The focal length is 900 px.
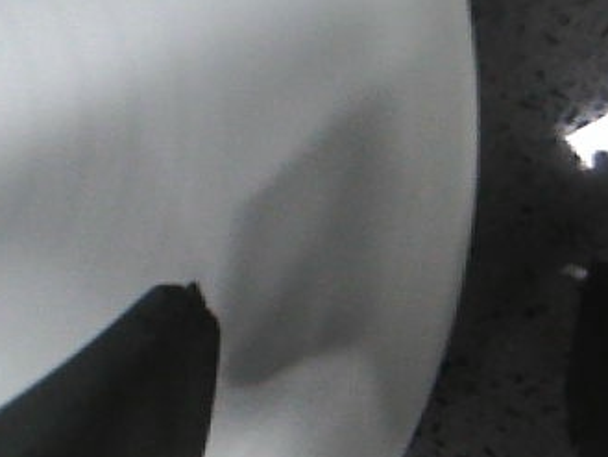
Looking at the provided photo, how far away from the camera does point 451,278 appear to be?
129mm

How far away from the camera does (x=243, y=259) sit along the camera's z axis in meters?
0.134

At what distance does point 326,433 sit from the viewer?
0.138 metres

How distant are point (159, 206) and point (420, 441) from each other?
5.1 centimetres

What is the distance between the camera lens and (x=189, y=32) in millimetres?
127

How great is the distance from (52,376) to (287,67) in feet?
0.170

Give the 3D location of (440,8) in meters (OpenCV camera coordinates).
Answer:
(0.018, -0.030, 0.120)

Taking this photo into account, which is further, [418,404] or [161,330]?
[418,404]

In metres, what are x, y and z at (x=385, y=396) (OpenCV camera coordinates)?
(0.012, 0.024, 0.135)

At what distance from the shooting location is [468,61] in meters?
0.121

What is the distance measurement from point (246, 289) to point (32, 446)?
54 millimetres

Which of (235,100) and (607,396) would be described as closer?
(607,396)

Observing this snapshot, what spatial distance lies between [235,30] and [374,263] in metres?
0.038

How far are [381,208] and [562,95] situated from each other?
0.098ft

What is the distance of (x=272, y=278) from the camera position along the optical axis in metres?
0.134

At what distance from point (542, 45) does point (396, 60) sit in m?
0.020

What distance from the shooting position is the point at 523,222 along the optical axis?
0.126 metres

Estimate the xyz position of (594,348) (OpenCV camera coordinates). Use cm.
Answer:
(3.6, 1.5, 11.1)

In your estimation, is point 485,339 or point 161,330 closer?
point 161,330

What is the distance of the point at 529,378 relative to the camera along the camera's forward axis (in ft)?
0.430

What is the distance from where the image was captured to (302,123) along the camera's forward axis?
128 mm
